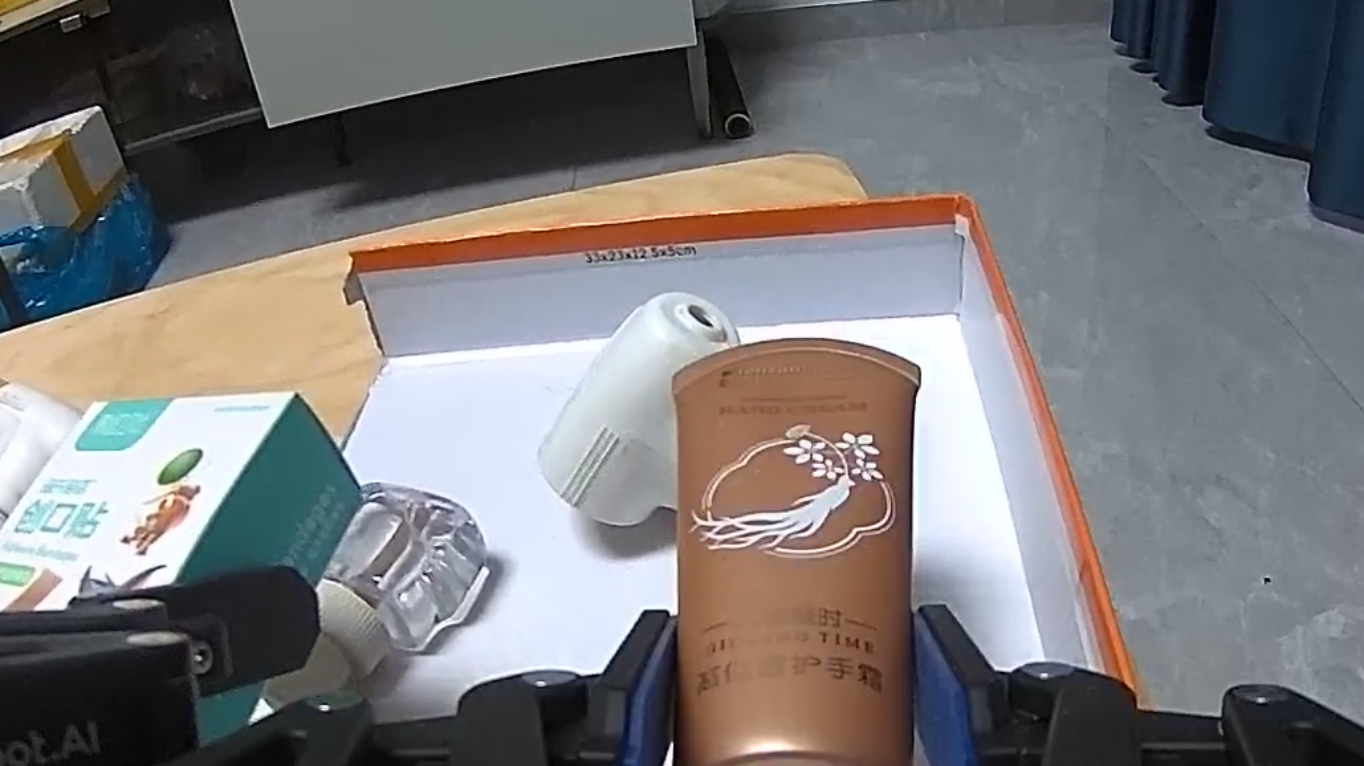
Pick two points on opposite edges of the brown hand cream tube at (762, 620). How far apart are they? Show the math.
Physical span: about 3.2 cm
Edges: (679, 620), (910, 622)
Apparent span = sqrt((910 - 679)^2 + (622 - 620)^2) = 231 px
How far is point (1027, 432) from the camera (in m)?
0.258
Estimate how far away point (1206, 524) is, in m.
0.766
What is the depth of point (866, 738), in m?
0.119
